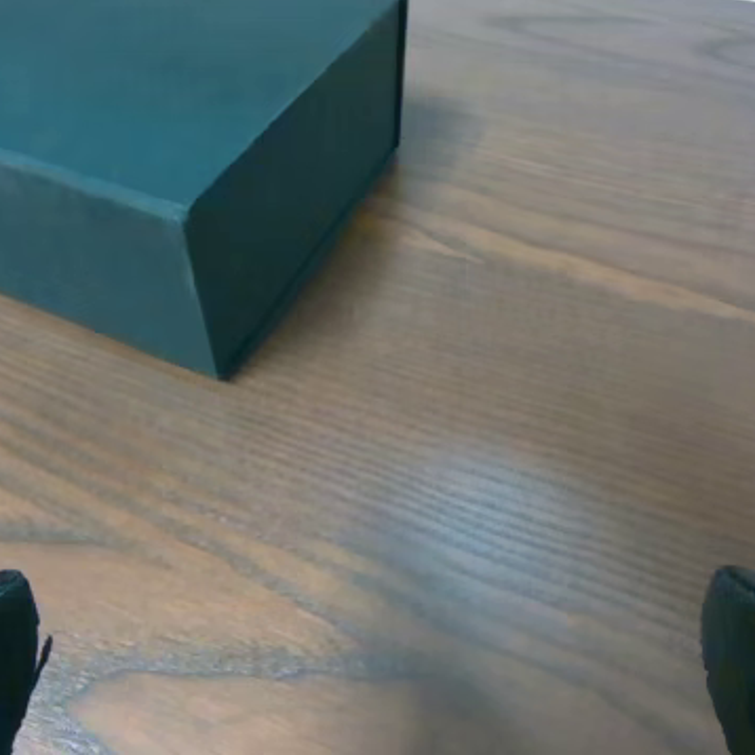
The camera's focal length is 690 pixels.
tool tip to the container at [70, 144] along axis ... 0.17 metres
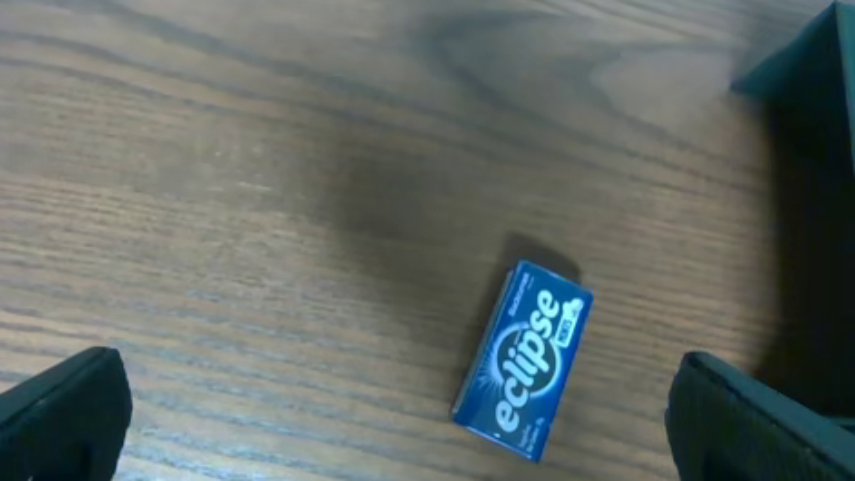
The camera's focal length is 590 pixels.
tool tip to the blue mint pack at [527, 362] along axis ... 0.12 metres
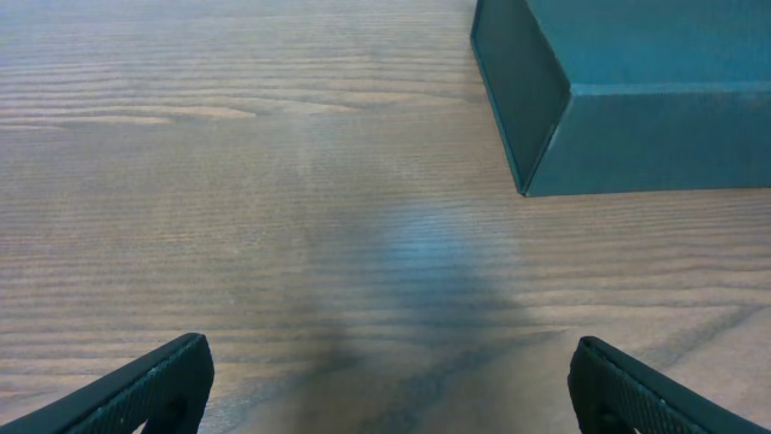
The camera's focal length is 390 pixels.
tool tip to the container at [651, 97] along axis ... 0.12 metres
